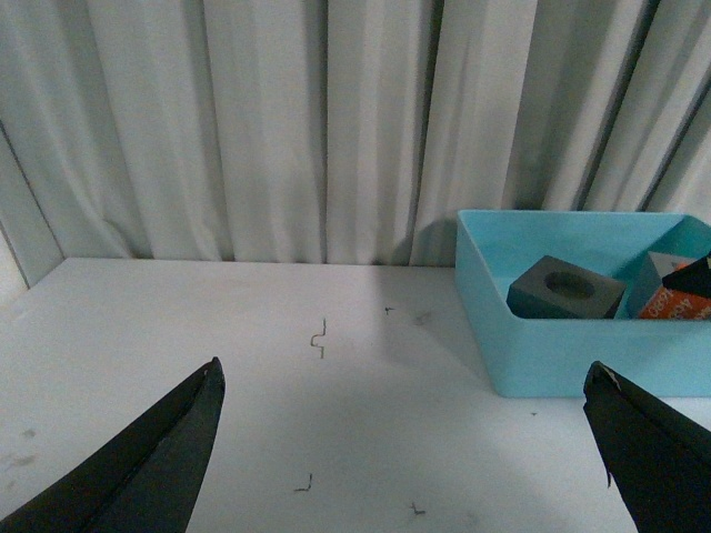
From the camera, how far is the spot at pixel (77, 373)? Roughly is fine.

Approximately 0.46 meters

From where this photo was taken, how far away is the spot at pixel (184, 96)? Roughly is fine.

Approximately 0.52 meters

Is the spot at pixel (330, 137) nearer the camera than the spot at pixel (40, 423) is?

No

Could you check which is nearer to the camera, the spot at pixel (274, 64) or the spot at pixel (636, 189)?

The spot at pixel (274, 64)

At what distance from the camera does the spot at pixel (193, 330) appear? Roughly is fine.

Approximately 0.52 meters

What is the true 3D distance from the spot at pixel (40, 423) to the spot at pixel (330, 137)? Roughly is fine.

Approximately 0.42 meters

